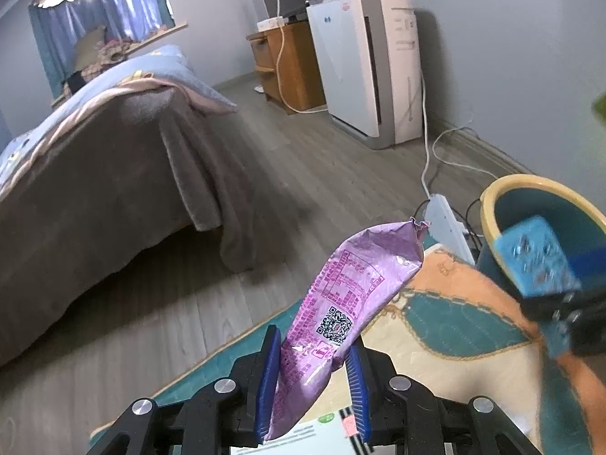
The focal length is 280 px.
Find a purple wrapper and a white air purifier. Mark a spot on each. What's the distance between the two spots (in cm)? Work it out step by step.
Purple wrapper: at (372, 265), depth: about 10.5 cm
White air purifier: at (362, 27), depth: about 59.1 cm
Difference across the image: about 69.7 cm
Depth difference = 59.1 - 10.5 = 48.6 cm
Distance = sqrt(difference across the image^2 + depth difference^2) = sqrt(69.7^2 + 48.6^2) = 85.0 cm
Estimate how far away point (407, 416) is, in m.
0.060
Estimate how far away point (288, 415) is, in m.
0.096
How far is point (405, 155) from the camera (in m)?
0.865
